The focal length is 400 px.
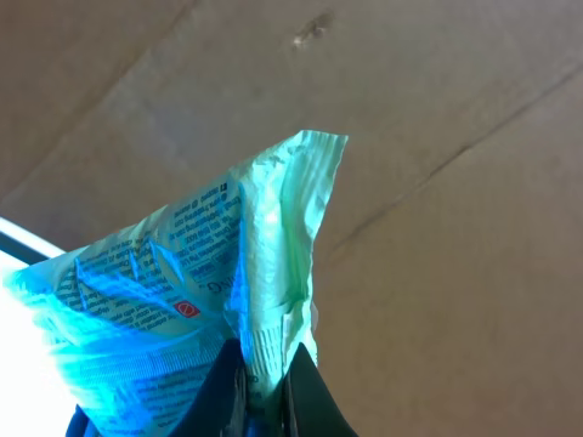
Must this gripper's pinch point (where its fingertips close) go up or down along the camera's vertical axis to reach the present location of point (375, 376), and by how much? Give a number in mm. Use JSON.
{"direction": "down", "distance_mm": 71}

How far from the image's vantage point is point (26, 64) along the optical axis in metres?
0.181

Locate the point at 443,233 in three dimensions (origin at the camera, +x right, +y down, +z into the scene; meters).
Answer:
(0.086, 0.009, 0.229)

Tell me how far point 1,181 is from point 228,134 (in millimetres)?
125

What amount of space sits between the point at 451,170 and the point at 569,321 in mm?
135

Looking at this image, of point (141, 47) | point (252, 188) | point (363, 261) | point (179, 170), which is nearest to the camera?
point (252, 188)

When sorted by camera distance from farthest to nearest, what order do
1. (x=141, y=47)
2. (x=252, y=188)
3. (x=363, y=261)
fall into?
(x=363, y=261) > (x=141, y=47) > (x=252, y=188)

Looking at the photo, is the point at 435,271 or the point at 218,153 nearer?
the point at 218,153

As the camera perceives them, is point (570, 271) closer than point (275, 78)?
No

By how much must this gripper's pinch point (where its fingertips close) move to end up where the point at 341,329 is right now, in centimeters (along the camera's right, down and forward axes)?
(3.6, 3.5, 15.4)

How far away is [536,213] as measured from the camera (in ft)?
0.747

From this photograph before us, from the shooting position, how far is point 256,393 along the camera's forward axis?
8.1 centimetres

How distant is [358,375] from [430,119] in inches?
6.63

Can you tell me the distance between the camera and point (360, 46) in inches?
7.42

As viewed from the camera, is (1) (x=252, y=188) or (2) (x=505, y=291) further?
(2) (x=505, y=291)

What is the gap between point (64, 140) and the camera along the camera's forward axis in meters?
0.195

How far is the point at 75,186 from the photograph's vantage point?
0.671ft

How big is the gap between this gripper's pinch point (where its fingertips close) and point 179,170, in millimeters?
137

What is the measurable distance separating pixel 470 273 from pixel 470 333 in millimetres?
44

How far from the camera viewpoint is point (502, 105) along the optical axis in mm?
204

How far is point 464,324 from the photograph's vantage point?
0.254 metres

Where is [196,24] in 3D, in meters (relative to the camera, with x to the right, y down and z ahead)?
(-0.045, -0.090, 0.180)

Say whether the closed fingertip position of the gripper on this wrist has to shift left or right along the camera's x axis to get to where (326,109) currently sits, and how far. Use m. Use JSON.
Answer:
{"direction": "right", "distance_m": 0.022}

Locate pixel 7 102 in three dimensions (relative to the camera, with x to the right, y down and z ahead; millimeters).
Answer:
(-141, -58, 187)

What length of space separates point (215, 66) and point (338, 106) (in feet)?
0.207

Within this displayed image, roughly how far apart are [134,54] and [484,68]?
0.170 m

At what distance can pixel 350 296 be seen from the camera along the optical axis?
24.0 cm
